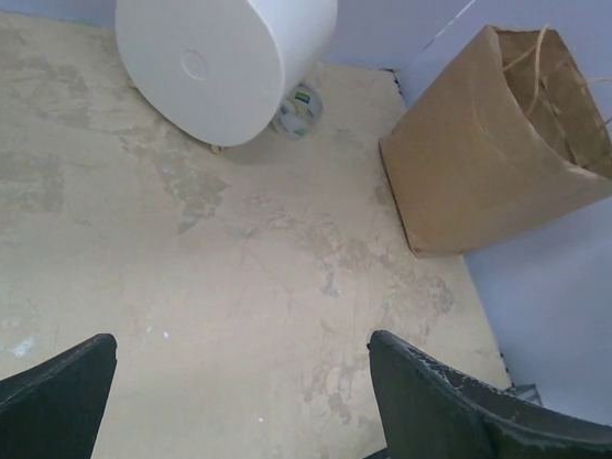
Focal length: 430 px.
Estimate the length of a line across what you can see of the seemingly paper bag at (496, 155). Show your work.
Physical size ≈ 29.4 cm
Endpoints: (459, 55), (524, 229)
Size in the image = √((524 − 459)² + (229 − 55)²) = 186 px
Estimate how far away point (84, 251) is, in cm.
51.8
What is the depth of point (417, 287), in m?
0.768
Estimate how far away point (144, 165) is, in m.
0.592
